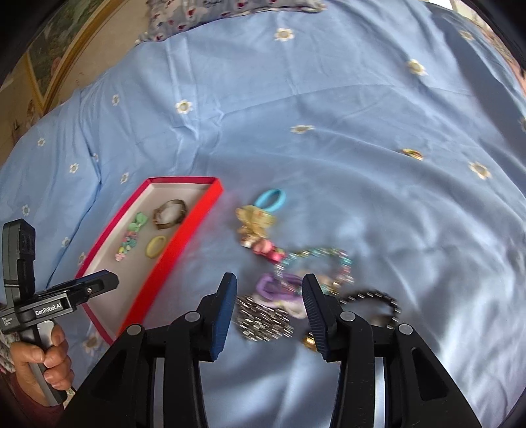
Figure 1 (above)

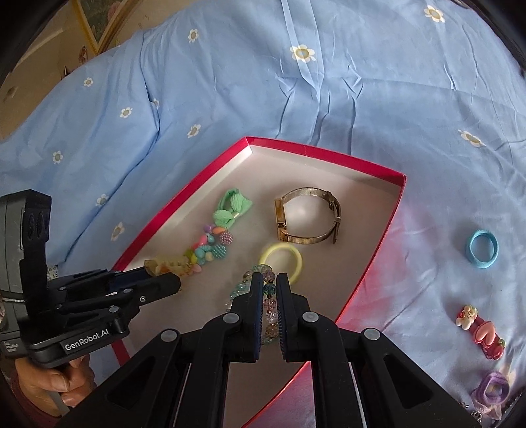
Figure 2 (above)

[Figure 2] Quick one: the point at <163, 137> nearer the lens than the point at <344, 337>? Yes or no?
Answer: No
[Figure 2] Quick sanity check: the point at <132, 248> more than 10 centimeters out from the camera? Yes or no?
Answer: Yes
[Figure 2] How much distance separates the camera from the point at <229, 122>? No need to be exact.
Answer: The range from the camera to the point at <229, 122> is 40 centimeters.
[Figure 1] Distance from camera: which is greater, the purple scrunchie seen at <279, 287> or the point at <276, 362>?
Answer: Looking at the purple scrunchie seen at <279, 287> and the point at <276, 362>, the one further back is the purple scrunchie seen at <279, 287>.
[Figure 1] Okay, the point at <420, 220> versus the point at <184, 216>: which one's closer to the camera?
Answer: Between the point at <420, 220> and the point at <184, 216>, the one that comes first in depth is the point at <420, 220>.
